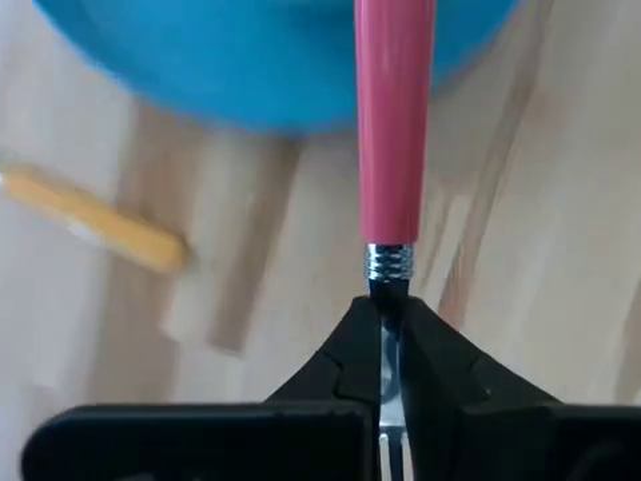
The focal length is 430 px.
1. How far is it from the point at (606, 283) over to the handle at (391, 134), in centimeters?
18.8 cm
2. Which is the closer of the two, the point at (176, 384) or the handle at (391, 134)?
The handle at (391, 134)
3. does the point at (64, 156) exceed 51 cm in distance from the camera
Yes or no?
No
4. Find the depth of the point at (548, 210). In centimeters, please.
21.1 cm
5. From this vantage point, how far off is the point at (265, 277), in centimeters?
22.6 cm
